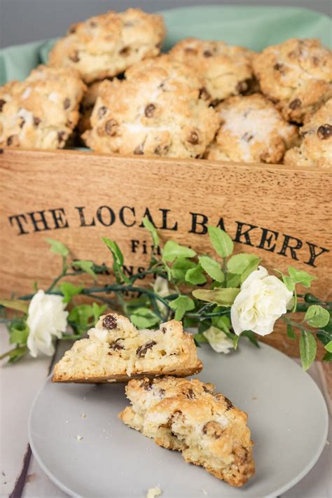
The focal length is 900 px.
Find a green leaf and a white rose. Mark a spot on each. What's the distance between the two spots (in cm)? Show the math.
Green leaf: pixel (217, 295), depth ≈ 61.3 cm
White rose: pixel (259, 303), depth ≈ 59.0 cm
Offset across the image ≈ 2.7 cm
Depth offset = 61.3 - 59.0 = 2.3 cm
Distance = √(offset across the image² + depth offset²) = √(2.7² + 2.3²) = 3.5 cm
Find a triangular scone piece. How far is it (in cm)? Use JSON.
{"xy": [128, 352], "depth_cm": 58.7}
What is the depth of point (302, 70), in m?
0.67
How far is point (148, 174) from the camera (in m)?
0.65
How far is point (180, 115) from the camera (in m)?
0.66
